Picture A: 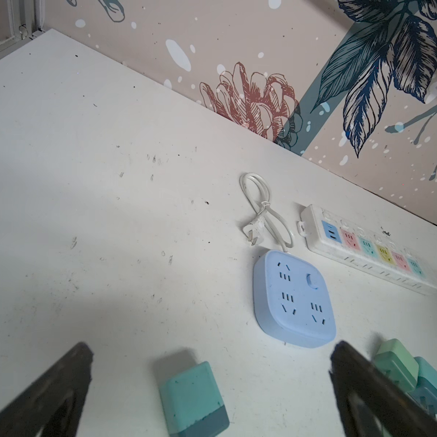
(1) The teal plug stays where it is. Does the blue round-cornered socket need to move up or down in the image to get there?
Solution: down
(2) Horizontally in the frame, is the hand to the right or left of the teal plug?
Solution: right
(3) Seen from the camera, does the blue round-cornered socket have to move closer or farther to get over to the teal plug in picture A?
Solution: closer
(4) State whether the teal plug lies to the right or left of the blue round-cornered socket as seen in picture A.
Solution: left
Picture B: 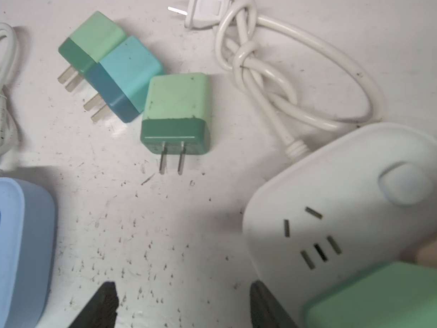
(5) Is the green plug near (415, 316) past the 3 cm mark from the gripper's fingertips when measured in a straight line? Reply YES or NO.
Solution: YES
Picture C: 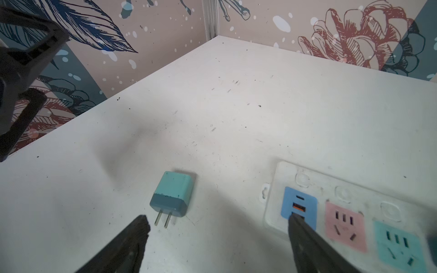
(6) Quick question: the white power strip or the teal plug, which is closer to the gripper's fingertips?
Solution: the teal plug
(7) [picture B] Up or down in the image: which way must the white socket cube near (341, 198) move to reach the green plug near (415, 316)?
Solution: down
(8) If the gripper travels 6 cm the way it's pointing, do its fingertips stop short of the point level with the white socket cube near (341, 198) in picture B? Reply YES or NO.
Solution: NO
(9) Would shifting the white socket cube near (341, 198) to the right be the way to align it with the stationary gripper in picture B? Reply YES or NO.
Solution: NO
